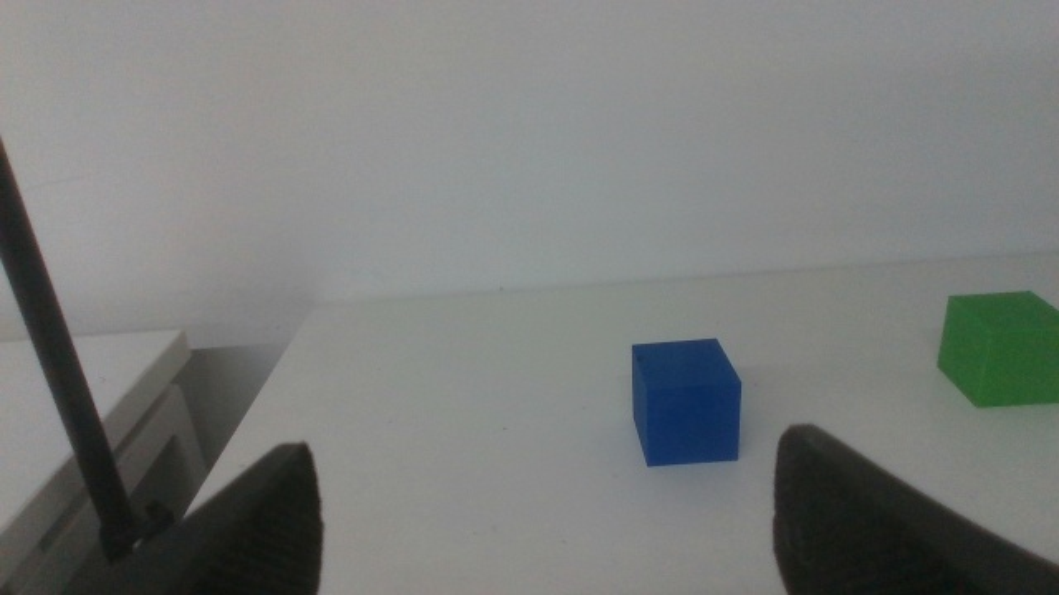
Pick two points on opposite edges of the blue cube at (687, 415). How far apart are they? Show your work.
Real span: about 7.0 cm
Opposite edges: (683, 341), (691, 461)
Span in pixels = sqrt((691 - 683)^2 + (461 - 341)^2) = 120 px
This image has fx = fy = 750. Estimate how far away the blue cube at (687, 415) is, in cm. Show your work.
Depth = focal length * real span / span in pixels = 750 * 7.0 / 120 = 43.8 cm
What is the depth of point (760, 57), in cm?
58.3
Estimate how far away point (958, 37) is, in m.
0.577
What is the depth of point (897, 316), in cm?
56.3
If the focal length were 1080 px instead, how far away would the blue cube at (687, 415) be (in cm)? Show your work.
Depth = focal length * real span / span in pixels = 1080 * 7.0 / 120 = 63.0 cm
